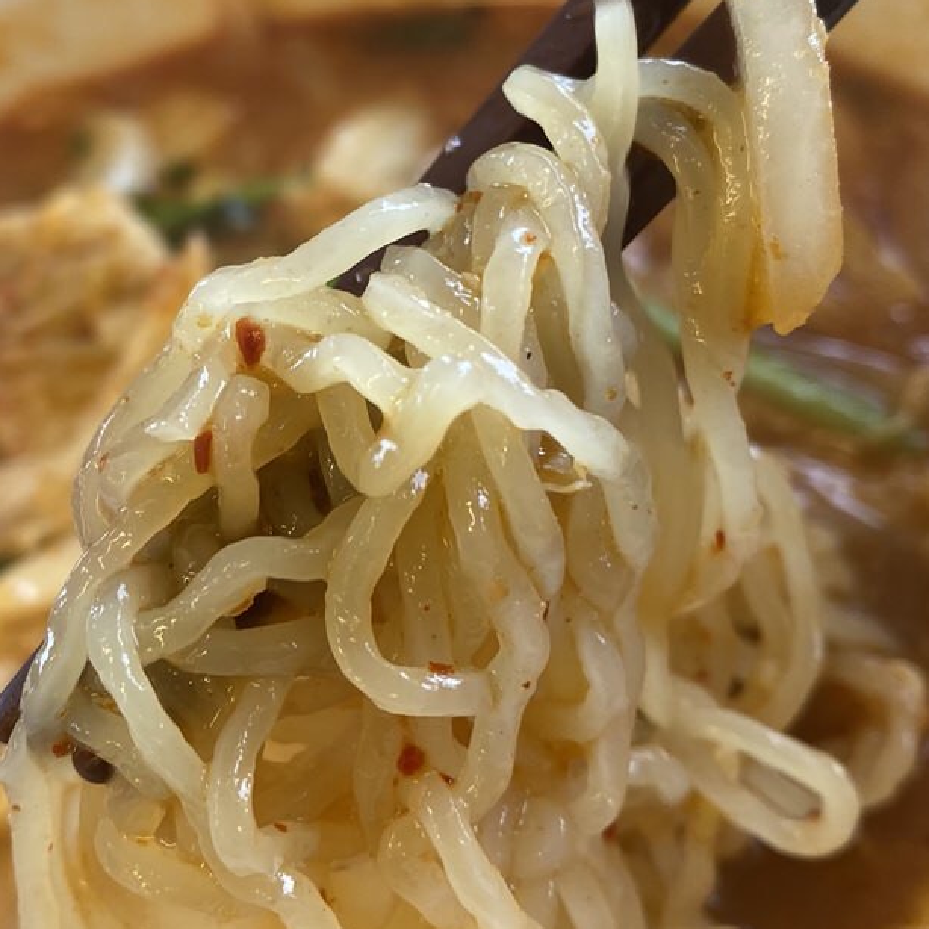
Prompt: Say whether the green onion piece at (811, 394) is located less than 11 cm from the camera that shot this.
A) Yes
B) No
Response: B

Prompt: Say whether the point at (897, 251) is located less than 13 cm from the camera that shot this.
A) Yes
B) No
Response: B

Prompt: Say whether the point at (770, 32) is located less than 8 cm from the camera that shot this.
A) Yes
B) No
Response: B

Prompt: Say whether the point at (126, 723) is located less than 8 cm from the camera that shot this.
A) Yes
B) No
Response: B

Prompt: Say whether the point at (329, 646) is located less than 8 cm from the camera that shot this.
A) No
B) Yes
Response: A

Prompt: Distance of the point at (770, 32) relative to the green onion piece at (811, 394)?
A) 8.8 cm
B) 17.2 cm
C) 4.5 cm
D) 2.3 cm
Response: A

